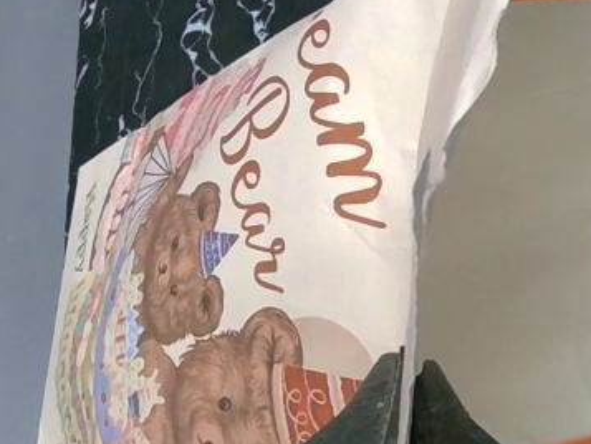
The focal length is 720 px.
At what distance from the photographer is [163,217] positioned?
0.222m

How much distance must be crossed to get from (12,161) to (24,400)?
0.163m

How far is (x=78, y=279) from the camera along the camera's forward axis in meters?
0.279

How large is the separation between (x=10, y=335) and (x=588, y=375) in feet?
1.226

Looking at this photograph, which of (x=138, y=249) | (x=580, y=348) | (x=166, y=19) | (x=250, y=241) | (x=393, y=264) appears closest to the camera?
(x=393, y=264)

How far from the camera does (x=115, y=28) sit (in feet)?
1.800

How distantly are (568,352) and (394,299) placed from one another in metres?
0.152

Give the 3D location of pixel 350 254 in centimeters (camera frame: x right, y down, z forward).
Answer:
(1.2, 0.7, 15.6)

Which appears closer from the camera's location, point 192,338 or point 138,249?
point 192,338

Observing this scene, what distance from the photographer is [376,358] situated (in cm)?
14.5

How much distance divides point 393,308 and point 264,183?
0.175 ft

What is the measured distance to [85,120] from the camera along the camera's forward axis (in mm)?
532

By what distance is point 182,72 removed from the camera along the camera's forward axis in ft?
1.604

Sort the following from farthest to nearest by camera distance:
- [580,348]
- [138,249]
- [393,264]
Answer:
[580,348] → [138,249] → [393,264]

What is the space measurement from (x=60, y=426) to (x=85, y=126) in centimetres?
30.4

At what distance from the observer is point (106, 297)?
24.5 centimetres

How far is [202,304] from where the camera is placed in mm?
193

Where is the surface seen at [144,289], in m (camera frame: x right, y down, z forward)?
(-0.043, 0.020, 0.220)

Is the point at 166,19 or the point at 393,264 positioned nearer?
the point at 393,264

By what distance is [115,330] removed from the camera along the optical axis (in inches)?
9.06

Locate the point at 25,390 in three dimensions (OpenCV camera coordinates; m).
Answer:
(-0.170, 0.109, 0.486)

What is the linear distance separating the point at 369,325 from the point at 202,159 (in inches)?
3.26

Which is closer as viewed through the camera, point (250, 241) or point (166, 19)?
point (250, 241)
